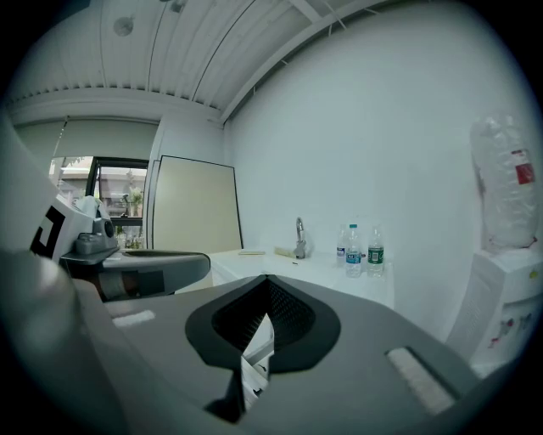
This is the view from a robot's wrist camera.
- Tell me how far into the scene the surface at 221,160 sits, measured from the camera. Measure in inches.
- 69.0 in
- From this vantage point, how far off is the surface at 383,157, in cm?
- 47.4 cm
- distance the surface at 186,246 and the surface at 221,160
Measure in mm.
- 1316 mm
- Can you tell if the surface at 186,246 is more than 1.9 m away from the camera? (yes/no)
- no
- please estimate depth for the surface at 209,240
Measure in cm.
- 120.2 cm
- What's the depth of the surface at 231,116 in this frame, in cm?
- 177.9 cm
